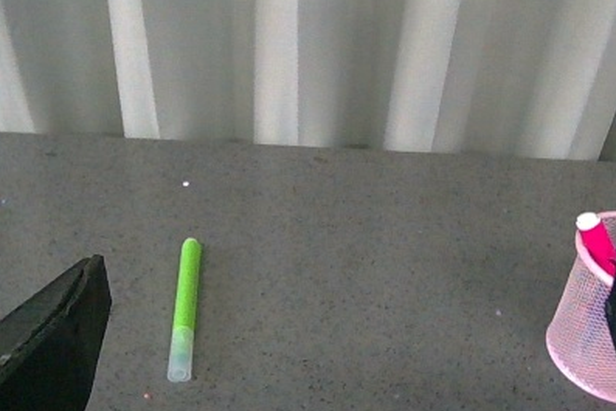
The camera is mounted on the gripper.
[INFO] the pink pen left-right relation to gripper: Right
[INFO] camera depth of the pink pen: 39.8cm
